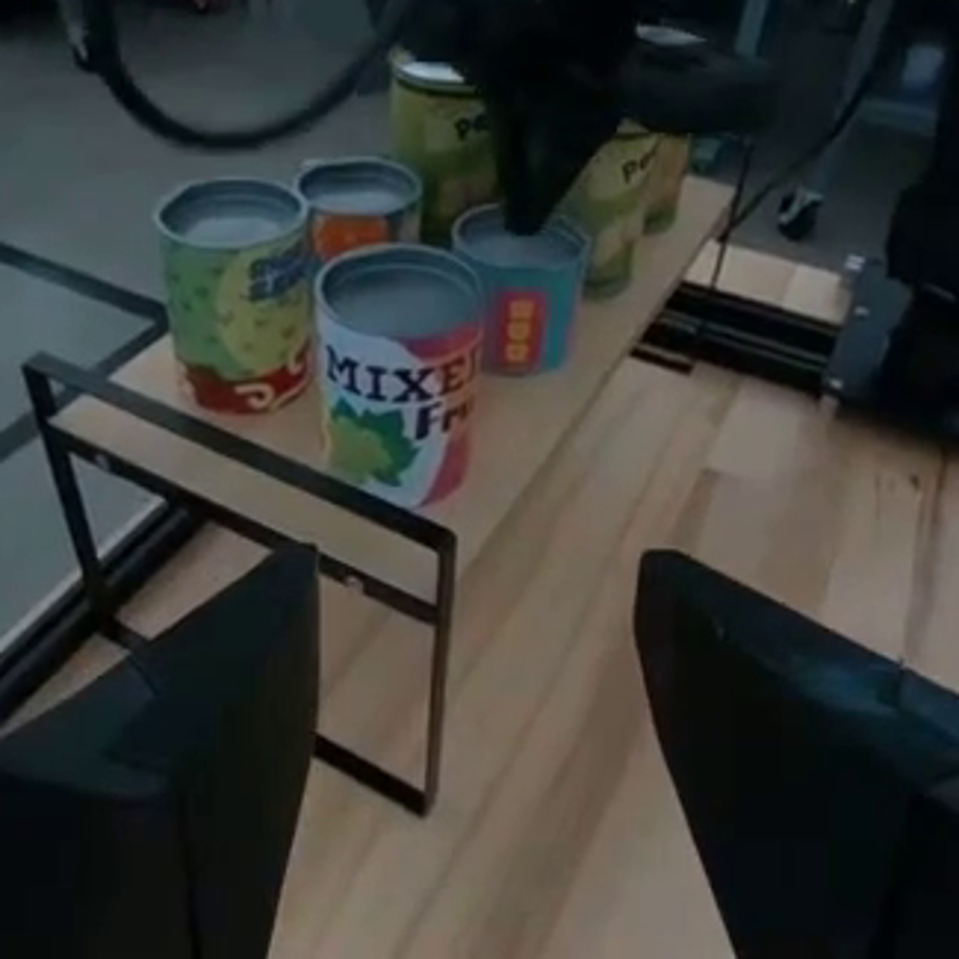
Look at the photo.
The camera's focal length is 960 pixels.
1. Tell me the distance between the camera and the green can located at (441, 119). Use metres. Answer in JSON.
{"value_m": 0.492}
